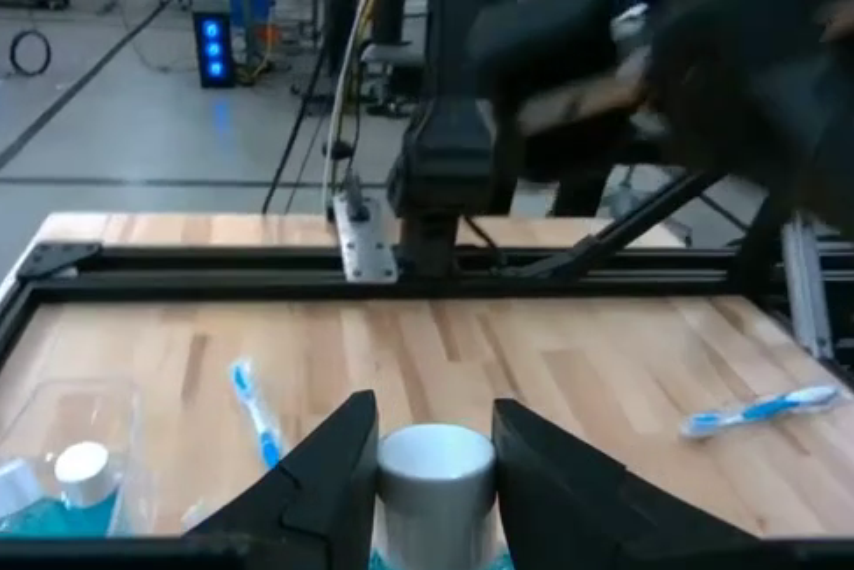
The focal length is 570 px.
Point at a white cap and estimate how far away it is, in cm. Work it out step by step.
Location: (86, 479)
Edge pixels: (75, 444), (95, 504)
Apparent size = √((95 − 75)² + (504 − 444)²) = 63 px
True size ≈ 3.0 cm
Depth = focal length × true size / apparent size = 570 × 3.0 / 63 = 27.1 cm
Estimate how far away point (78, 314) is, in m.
0.50
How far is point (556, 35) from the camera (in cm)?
14.2
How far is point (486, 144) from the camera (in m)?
0.48
